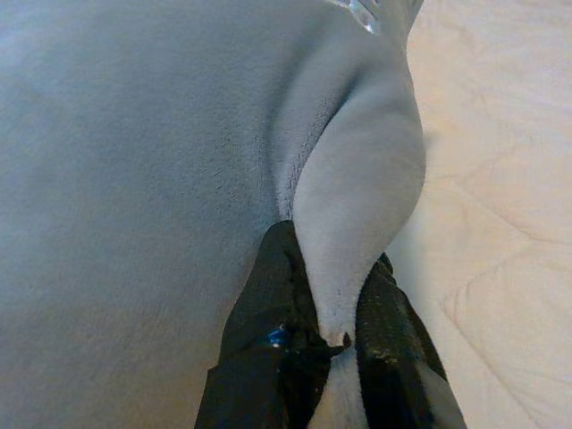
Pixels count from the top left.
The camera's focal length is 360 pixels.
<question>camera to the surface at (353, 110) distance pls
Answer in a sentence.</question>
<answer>The camera sees the surface at (353, 110) at a depth of 10.4 cm.</answer>
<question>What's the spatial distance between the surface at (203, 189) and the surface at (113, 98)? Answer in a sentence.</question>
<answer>From the surface at (203, 189) to the surface at (113, 98) it is 3.5 cm.</answer>
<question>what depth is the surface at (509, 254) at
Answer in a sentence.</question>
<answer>The camera is separated from the surface at (509, 254) by 26.2 cm.</answer>
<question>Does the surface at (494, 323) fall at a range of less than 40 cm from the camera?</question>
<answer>Yes</answer>
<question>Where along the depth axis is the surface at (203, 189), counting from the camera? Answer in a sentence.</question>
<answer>The z-distance from the camera to the surface at (203, 189) is 9.7 cm.</answer>
